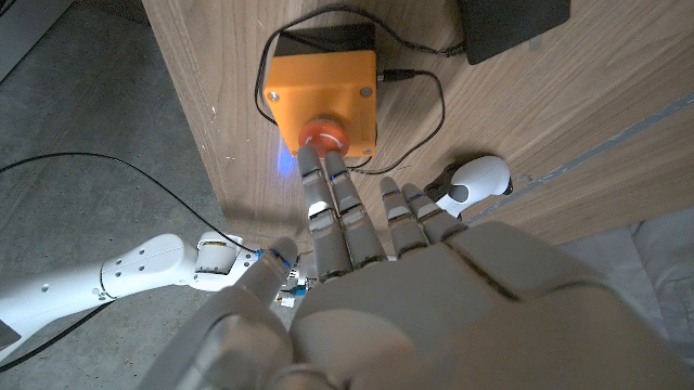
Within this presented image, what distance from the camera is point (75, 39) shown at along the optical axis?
93.3cm

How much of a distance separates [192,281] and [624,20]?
0.56 m

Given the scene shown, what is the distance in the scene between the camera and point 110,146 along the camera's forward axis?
844mm

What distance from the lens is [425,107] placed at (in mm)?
249

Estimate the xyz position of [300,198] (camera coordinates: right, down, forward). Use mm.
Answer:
(-74, -5, 440)

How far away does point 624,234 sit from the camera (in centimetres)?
44.0

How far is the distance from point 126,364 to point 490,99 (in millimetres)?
969

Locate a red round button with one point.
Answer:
[317,137]

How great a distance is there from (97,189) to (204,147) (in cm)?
75.6

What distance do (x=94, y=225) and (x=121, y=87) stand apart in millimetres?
510

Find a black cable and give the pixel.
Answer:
(399, 75)

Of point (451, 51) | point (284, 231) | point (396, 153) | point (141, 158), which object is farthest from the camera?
point (141, 158)

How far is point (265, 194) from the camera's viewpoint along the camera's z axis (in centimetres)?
43.6

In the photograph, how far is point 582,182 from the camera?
0.34 metres

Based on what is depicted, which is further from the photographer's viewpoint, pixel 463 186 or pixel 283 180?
pixel 283 180

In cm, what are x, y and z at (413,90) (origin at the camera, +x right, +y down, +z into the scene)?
(6.9, -9.9, 23.3)

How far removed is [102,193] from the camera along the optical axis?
784 mm

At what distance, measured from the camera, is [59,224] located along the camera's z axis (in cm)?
72.5

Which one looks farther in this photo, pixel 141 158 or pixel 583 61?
pixel 141 158
